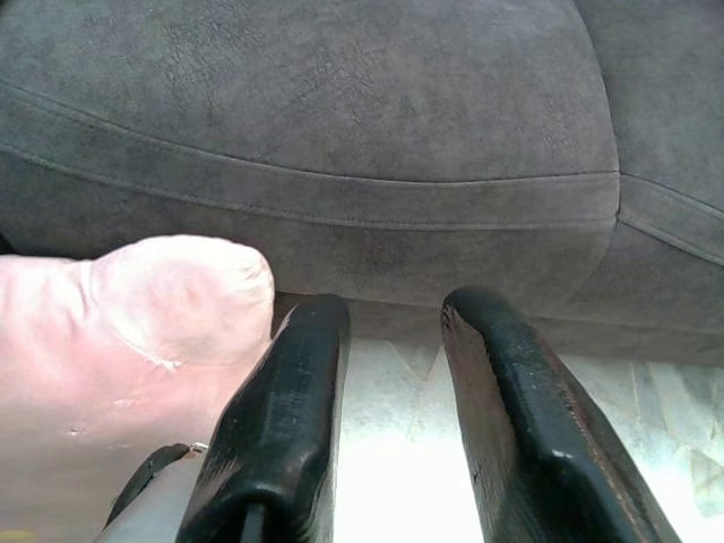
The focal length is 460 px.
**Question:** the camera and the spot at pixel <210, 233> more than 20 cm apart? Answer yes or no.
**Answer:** Yes

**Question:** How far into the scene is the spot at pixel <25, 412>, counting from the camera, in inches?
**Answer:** 12.6 in

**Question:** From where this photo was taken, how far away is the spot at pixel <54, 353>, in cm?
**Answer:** 31.8 cm

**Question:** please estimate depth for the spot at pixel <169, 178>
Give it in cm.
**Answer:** 31.7 cm

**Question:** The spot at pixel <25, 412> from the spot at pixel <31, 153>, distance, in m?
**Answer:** 0.180 m

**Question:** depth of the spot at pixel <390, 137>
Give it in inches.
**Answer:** 12.9 in

